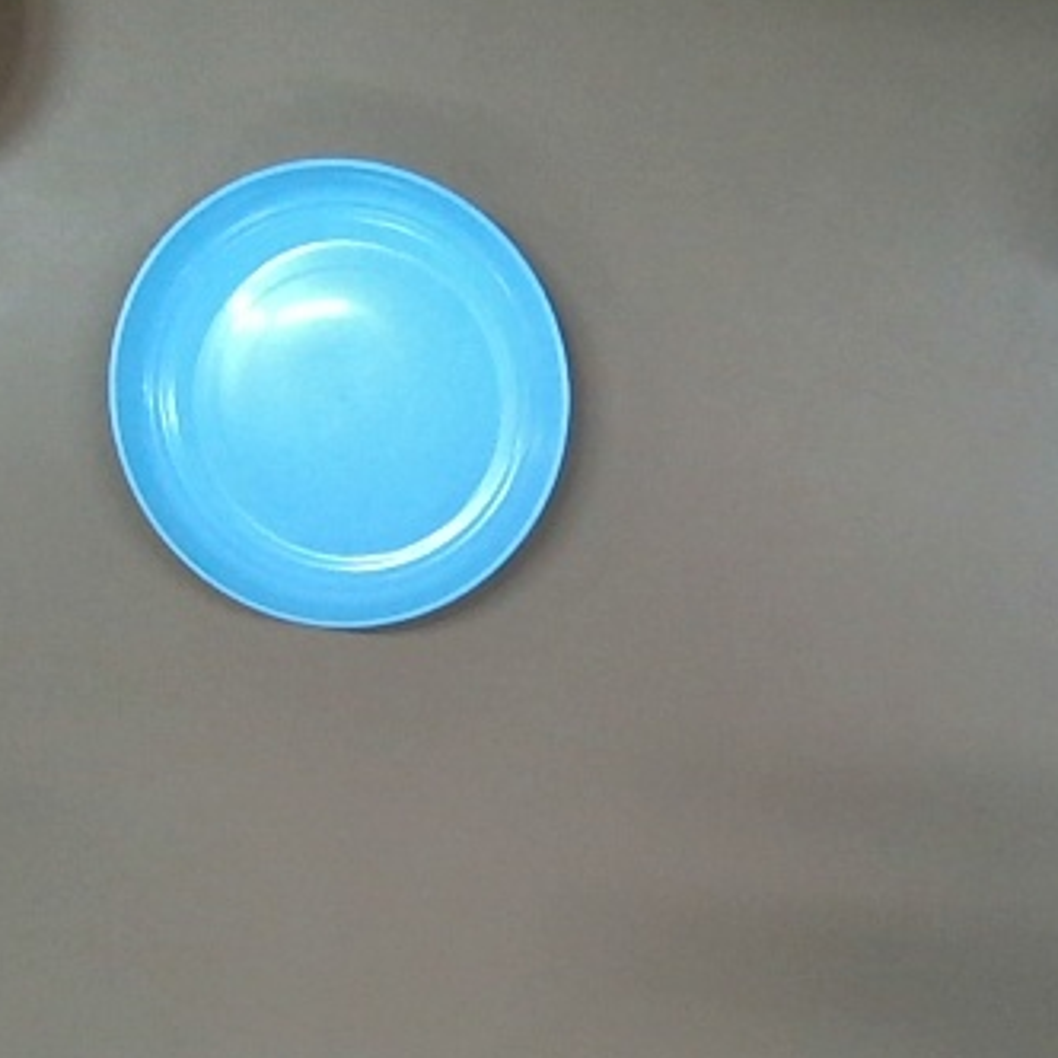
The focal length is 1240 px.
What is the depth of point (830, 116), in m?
0.536
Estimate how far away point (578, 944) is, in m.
0.607
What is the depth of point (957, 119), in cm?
53.7
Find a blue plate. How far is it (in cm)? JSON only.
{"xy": [336, 384], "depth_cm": 54.9}
